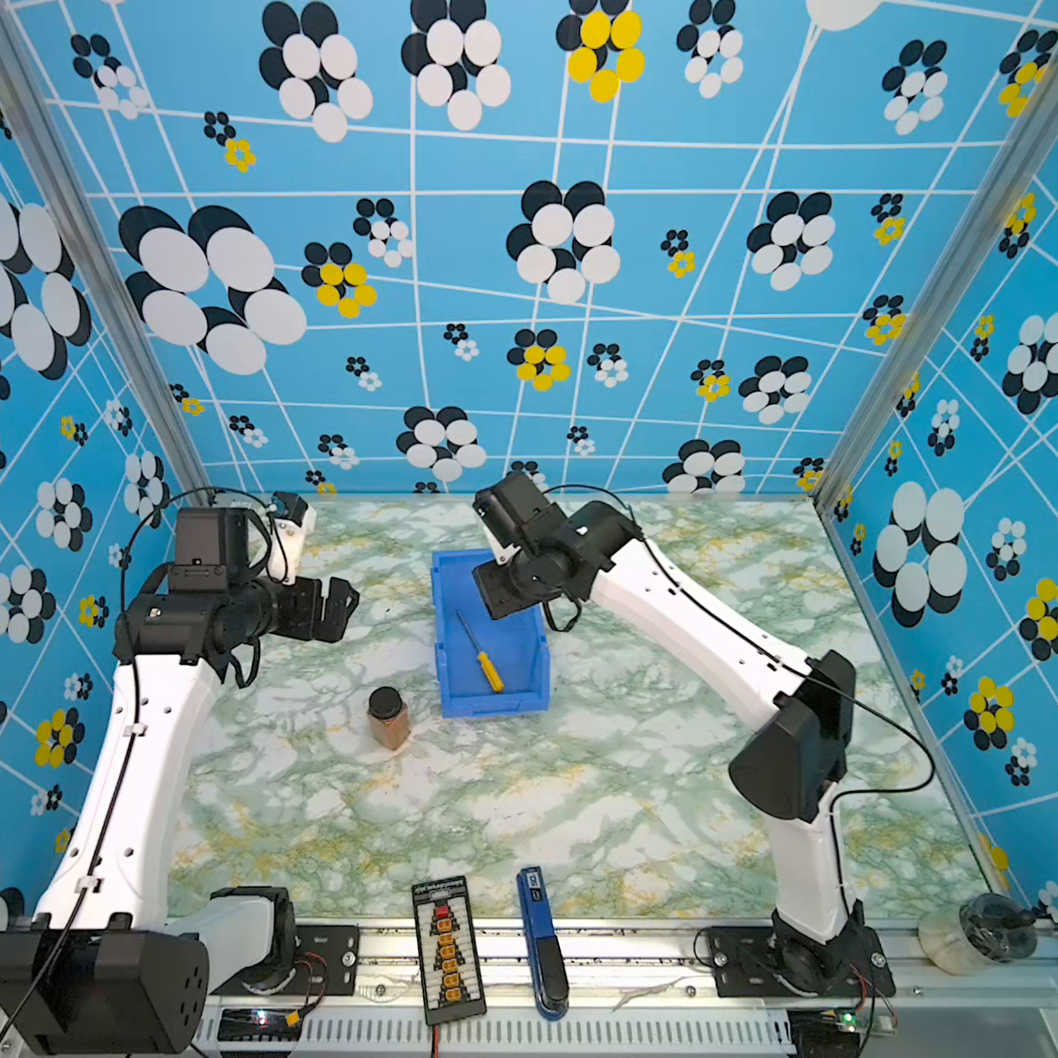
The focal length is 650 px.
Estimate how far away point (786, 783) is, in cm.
51.0
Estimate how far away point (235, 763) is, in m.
0.908
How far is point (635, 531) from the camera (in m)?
0.585
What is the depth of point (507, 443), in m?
1.189
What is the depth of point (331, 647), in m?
1.024
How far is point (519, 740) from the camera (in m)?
0.926
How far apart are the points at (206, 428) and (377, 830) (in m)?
0.740
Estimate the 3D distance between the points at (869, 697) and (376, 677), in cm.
73.7
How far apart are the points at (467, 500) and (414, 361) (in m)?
0.286
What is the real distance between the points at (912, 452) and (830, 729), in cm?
69.0
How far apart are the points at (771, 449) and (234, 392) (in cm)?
95.1
